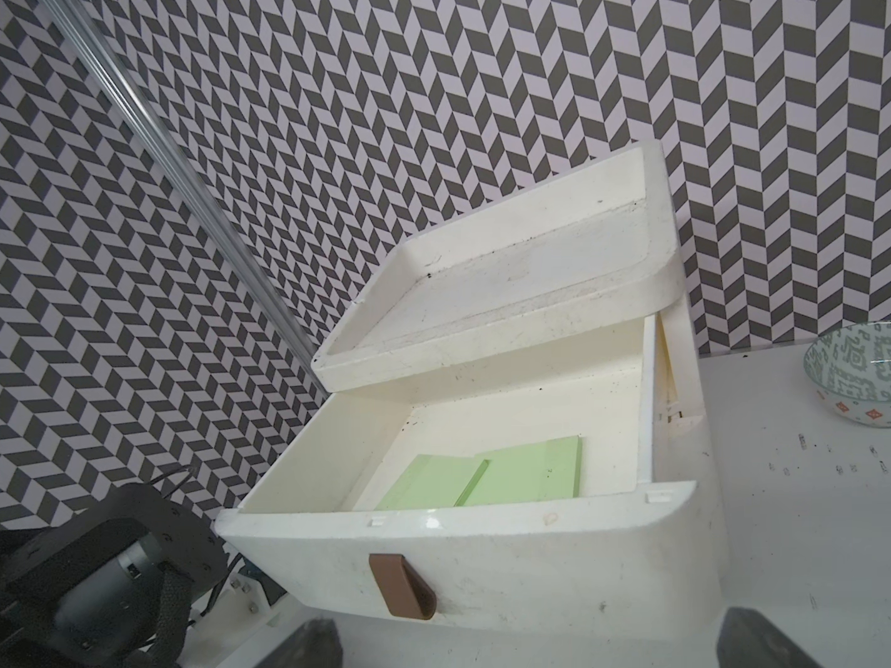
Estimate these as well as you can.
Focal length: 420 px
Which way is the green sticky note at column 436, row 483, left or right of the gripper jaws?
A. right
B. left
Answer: B
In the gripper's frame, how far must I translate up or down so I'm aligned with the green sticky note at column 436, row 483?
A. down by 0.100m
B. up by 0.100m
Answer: A
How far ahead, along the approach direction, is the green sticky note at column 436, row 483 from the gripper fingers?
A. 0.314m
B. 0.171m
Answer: B
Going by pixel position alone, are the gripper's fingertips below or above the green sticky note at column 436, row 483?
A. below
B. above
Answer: A
